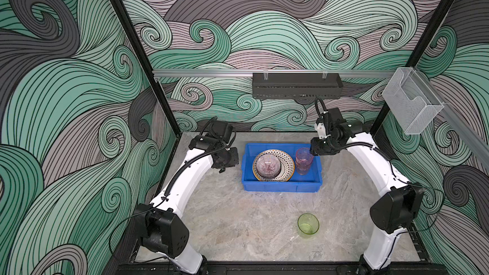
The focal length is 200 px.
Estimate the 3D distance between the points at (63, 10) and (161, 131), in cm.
60.2
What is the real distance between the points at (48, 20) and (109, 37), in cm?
21.8
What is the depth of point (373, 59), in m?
0.934
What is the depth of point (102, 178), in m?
0.710
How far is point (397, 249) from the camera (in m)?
0.815
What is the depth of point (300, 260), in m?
0.795
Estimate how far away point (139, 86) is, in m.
0.908
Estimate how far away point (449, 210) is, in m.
0.761
